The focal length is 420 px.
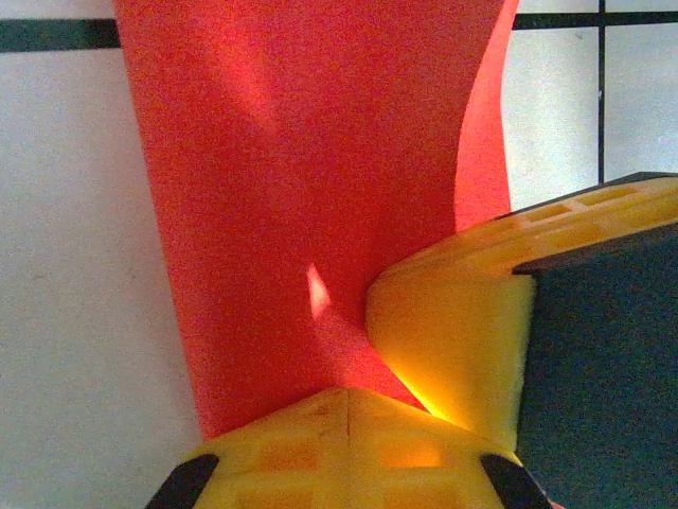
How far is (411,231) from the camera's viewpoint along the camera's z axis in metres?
0.096

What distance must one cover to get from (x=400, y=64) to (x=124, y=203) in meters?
0.060

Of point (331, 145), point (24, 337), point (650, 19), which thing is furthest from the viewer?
point (650, 19)

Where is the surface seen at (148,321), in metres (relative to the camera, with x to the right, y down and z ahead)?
(-0.031, 0.011, 0.069)

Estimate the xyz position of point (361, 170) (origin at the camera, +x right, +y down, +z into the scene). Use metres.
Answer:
(0.005, -0.018, 0.086)

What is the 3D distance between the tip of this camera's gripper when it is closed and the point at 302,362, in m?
0.018

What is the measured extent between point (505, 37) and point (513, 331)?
8.1cm

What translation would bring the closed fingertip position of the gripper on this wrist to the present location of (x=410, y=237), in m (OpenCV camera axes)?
(0.015, -0.039, 0.002)

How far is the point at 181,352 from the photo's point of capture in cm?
7.3

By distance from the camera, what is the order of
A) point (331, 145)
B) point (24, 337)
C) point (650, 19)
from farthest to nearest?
point (650, 19), point (331, 145), point (24, 337)

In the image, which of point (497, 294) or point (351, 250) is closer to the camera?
point (497, 294)

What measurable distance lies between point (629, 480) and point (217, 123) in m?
0.083

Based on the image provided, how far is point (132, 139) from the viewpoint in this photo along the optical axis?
64mm

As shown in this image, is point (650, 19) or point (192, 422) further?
point (650, 19)

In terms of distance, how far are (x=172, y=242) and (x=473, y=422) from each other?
0.058m

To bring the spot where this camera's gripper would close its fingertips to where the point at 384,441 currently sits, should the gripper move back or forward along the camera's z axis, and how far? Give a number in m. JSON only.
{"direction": "back", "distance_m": 0.024}

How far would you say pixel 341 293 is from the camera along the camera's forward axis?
0.287 feet

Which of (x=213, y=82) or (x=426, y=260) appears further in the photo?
(x=426, y=260)

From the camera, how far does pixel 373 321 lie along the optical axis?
0.091m

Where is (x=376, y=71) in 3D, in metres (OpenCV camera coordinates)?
(0.008, -0.037, 0.083)

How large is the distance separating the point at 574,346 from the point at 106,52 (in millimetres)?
80

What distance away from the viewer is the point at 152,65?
2.42 inches

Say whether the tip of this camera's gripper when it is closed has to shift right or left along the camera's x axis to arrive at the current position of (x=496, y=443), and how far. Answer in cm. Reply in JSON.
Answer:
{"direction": "right", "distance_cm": 2.4}

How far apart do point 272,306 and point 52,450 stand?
0.041m

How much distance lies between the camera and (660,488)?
6.0cm

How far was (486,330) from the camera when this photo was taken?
2.55 inches

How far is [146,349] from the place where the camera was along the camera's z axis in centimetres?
7.0
